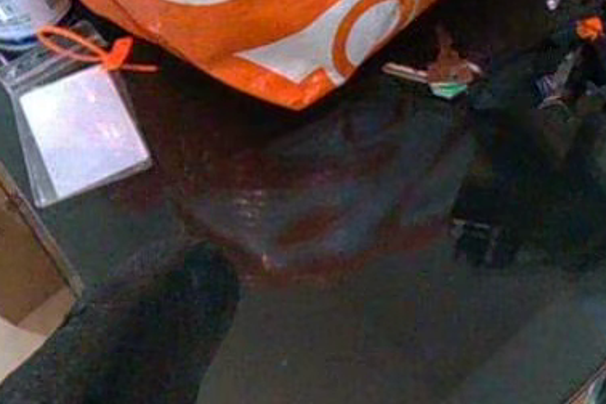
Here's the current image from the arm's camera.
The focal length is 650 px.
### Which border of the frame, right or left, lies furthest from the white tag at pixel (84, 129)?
Right

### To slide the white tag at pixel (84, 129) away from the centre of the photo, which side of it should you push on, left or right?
Right

